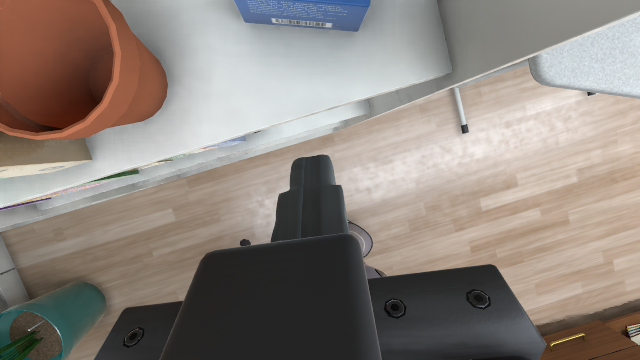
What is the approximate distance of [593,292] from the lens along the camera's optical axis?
1535 mm

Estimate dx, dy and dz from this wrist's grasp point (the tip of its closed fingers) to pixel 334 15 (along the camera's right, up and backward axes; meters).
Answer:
(0.014, 0.127, -0.072)

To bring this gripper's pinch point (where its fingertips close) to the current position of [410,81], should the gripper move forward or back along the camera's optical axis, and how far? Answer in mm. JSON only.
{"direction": "forward", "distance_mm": 110}

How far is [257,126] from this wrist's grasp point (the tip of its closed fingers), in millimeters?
131

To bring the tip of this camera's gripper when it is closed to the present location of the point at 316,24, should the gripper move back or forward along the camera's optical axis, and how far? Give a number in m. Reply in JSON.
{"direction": "forward", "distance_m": 0.091}

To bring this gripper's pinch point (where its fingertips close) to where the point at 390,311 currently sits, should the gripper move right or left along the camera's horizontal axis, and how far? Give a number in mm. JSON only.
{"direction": "right", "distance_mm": 18}

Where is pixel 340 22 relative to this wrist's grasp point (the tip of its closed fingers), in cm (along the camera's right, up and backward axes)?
(1.9, 12.9, -8.4)

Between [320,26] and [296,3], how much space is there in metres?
0.043

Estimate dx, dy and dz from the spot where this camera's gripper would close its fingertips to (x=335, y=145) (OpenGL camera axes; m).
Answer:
(0.075, 0.161, -1.222)

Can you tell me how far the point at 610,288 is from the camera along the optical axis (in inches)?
60.49

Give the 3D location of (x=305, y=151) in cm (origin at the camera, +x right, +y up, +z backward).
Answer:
(-6.8, 13.3, -137.7)

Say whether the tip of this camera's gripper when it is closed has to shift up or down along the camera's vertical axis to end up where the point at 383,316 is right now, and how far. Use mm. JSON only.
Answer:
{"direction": "down", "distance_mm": 30}

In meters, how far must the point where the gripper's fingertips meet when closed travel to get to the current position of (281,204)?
0.043

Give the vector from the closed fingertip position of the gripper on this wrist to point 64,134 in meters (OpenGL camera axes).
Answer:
(-0.146, 0.026, -0.013)

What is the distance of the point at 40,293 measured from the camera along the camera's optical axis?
1402 millimetres

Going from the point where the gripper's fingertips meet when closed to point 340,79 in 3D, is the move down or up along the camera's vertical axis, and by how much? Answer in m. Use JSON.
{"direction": "up", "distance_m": 0.090}

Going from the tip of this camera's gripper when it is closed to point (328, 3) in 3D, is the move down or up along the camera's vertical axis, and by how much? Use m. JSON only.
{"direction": "up", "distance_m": 0.126}

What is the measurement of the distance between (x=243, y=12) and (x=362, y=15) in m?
0.094

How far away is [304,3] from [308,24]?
3.7 cm

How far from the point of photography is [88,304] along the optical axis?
1.305m
